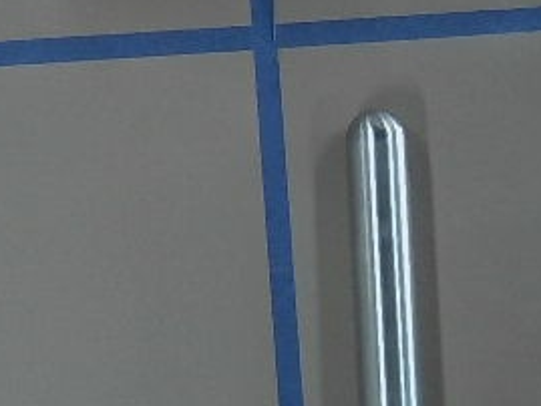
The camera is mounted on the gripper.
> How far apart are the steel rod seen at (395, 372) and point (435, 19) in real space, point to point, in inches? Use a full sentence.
The segment joining the steel rod seen at (395, 372) and point (435, 19) has a length of 5.6 inches.
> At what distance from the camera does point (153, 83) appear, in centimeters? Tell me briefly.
Point (153, 83) sits 37.1 centimeters from the camera.
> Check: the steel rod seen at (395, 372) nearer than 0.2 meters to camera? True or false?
false
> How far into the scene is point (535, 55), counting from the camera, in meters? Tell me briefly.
The range from the camera to point (535, 55) is 0.380 meters.
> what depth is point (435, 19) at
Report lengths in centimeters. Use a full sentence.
Relative to the camera, point (435, 19) sits at a depth of 37.7 centimeters.
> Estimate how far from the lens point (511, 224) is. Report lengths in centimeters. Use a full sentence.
Relative to the camera, point (511, 224) sits at a depth of 38.2 centimeters.
